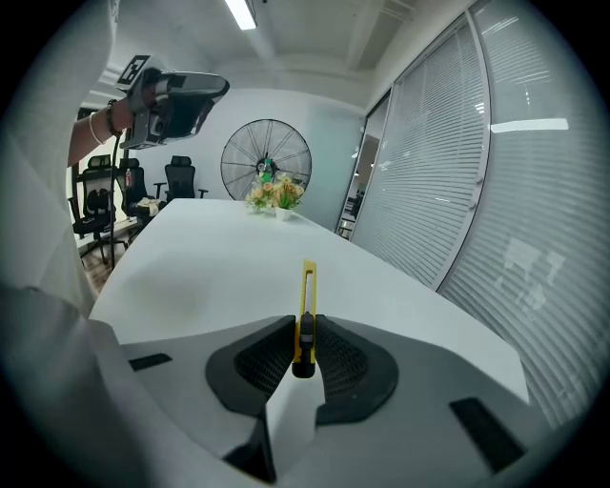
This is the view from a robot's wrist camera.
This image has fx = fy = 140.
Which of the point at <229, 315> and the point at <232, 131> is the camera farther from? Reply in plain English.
Probably the point at <232, 131>.
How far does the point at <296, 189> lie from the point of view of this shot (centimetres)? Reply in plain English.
Around 56.8 cm.
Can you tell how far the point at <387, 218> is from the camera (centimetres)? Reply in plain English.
Looks like 94.8 cm.
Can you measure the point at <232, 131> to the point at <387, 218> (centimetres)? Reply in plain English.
About 270.1 cm, straight-line.
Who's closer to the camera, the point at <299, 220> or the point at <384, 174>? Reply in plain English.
Closer: the point at <299, 220>
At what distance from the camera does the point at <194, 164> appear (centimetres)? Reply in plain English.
208.6 cm, roughly.
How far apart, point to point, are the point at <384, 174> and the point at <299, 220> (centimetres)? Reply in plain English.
Close to 93.9 cm.
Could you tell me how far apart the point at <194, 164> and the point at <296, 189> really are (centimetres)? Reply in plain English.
Best guess: 286.9 cm.
